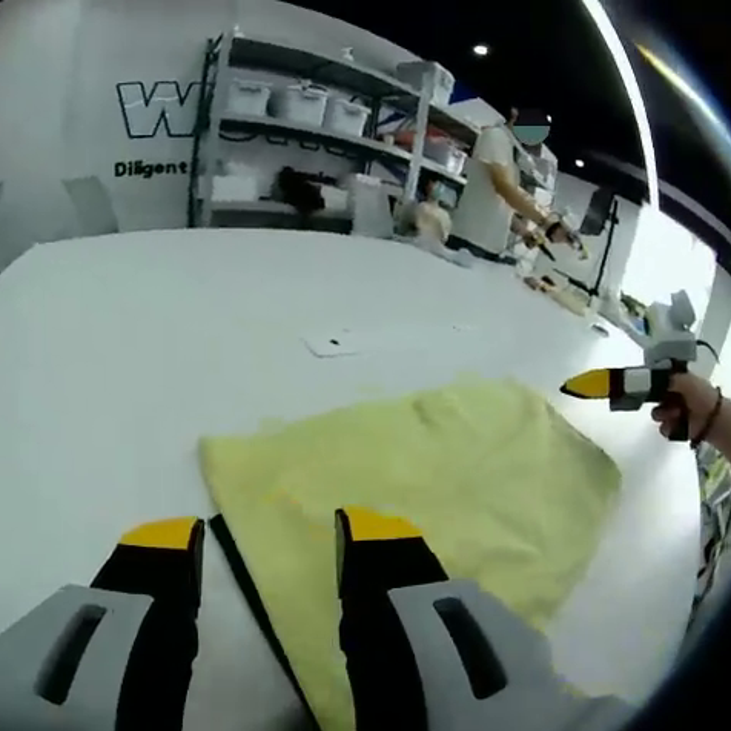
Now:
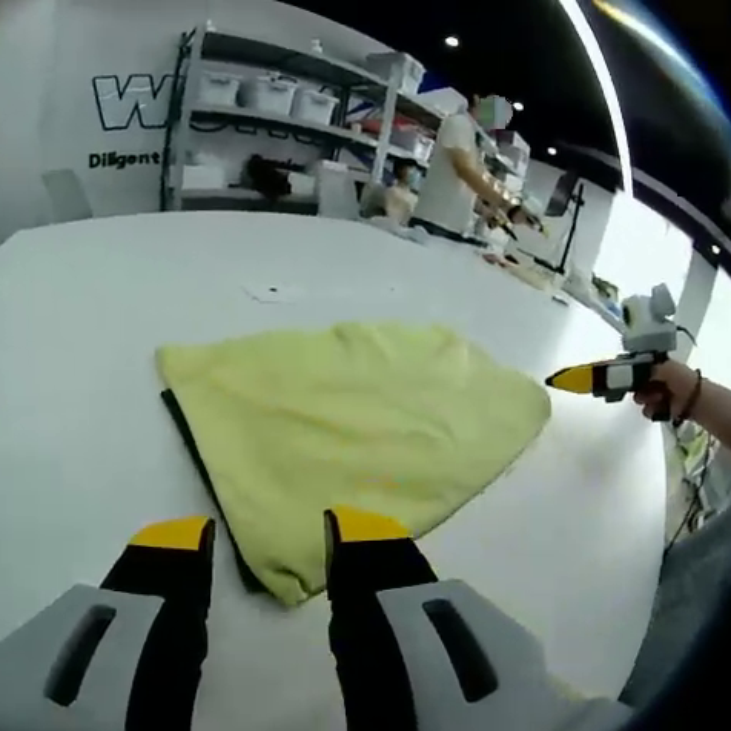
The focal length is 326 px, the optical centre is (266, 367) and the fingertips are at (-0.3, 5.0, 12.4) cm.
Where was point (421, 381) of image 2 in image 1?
[507, 469]
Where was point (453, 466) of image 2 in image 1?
[541, 581]
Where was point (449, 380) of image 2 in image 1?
[534, 464]
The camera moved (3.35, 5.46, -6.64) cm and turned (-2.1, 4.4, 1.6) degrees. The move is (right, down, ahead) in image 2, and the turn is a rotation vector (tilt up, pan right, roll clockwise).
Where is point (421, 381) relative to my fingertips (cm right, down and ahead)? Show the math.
Match in image 1: (507, 469)
Lens distortion: too large to triangulate
Depth by eye ~ 27.7 cm
Right of the camera ~ 14.3 cm
Down from the camera ~ 1.3 cm
From the fingertips = (right, down, depth) - fingertips = (14.3, 1.3, 27.7) - (-0.3, 5.0, 12.4) = (14.6, -3.7, 15.3) cm
Between the fingers? no
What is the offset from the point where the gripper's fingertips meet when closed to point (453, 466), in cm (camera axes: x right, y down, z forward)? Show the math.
Match in image 1: (541, 581)
Lens distortion: too large to triangulate
Depth by eye ~ 19.5 cm
Right of the camera ~ 13.2 cm
Down from the camera ~ 6.9 cm
From the fingertips = (right, down, depth) - fingertips = (13.2, 6.9, 19.5) - (-0.3, 5.0, 12.4) = (13.5, 1.9, 7.1) cm
Between the fingers? no
